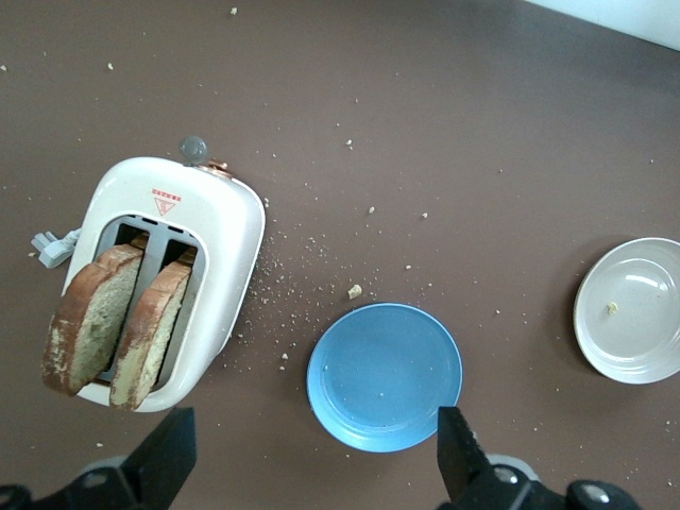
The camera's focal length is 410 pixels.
If the gripper's lateral error is its position minus the bread slice at [88, 319]'s, with rightward positive in the camera view, is that error positive or negative?
positive
If the camera rolled a half turn around its lens axis, which side of the image would the bread slice at [88, 319] be on, right or left?
right
If the white two-slot toaster at [194, 206] gets towed away from the middle of the image, which side goes last, left or right?
right
